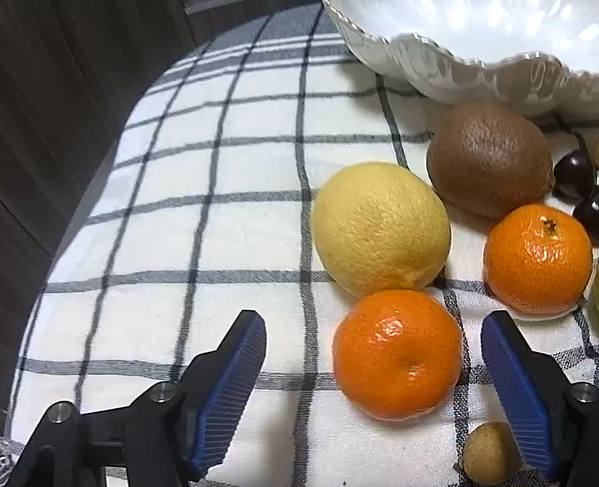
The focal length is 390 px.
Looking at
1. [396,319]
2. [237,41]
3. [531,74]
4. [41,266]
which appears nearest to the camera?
[396,319]

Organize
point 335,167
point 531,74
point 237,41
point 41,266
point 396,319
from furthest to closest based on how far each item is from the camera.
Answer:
point 41,266 > point 237,41 > point 335,167 > point 531,74 > point 396,319

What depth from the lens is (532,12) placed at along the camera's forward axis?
28.0cm

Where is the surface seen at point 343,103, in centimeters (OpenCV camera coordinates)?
(2.9, -10.0, 26.3)

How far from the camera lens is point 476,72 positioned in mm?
169

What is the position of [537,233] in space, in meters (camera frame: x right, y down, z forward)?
(0.090, -0.003, 0.127)

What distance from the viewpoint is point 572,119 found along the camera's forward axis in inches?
8.08

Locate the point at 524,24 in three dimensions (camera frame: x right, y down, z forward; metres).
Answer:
(0.210, -0.213, 0.283)

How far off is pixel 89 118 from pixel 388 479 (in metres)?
1.159

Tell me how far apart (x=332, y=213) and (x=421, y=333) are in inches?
2.18

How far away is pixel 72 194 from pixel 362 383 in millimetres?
1054

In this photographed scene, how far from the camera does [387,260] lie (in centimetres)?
13.3

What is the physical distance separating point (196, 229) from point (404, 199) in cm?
12.9

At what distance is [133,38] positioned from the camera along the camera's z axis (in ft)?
2.681

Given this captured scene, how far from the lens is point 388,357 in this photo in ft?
0.371

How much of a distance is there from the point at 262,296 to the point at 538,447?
0.139m

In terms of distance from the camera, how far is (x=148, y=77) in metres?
0.915

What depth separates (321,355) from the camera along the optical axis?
15.8 cm

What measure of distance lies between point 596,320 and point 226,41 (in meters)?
0.426

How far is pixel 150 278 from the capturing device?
205 mm

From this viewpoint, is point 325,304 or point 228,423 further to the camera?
point 325,304

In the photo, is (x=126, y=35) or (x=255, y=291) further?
(x=126, y=35)

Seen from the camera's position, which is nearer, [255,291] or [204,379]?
[204,379]
